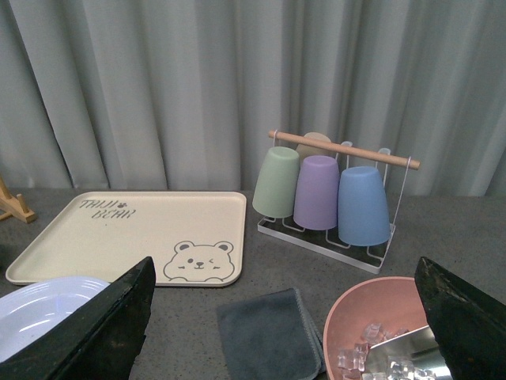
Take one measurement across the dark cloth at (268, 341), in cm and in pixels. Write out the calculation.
Actual size: about 12.3 cm
Endpoints: (223, 353), (317, 330)
Size in pixels = sqrt((317 - 223)^2 + (353 - 330)^2) = 97 px
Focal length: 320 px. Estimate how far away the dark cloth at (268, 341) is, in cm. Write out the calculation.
Distance = focal length * actual size / size in pixels = 320 * 12.3 / 97 = 40.6 cm
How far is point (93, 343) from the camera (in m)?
0.068
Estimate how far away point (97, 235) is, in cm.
60.4
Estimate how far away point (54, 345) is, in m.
0.064
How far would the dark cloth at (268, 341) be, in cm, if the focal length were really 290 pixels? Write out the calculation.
Distance = focal length * actual size / size in pixels = 290 * 12.3 / 97 = 36.8 cm
